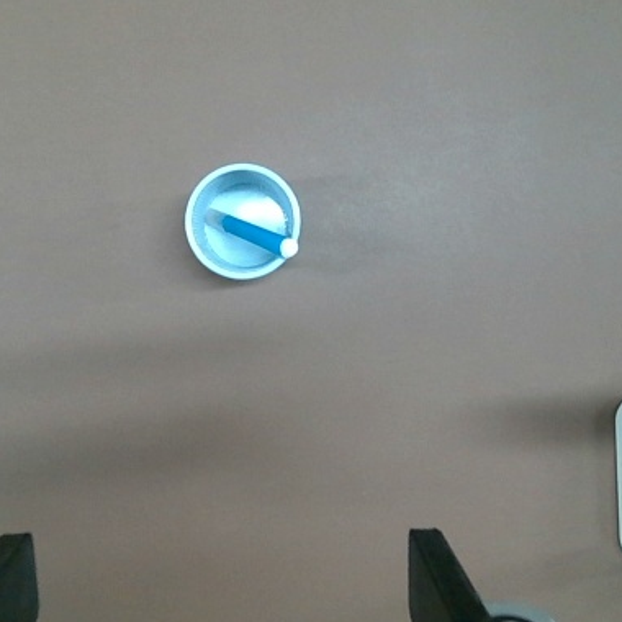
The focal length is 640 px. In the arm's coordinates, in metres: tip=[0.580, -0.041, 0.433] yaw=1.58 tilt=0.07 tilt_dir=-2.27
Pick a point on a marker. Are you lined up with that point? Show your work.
Marker: at (252, 234)
Going straight down, the gripper lands at: (273, 344)
Error right in the image: about -0.013 m
Error up in the image: about 0.098 m
Image right, in the arm's axes = (cos(yaw), sin(yaw)) = (cos(1.58), sin(1.58)) = (-0.009, 1.000)
Image up, in the arm's axes = (-sin(yaw), cos(yaw)) = (-1.000, -0.009)
Move = error right * image right + error up * image up = -0.013 * (-0.009, 1.000) + 0.098 * (-1.000, -0.009) = (-0.098, -0.014) m
Goal = tip + move = (0.580, -0.041) + (-0.098, -0.014) = (0.482, -0.055) m
Distance to move = sqrt((-0.098)^2 + (-0.014)^2) = 0.099 m
Lined up (within 0.02 m)? 0.099 >= 0.02, so no
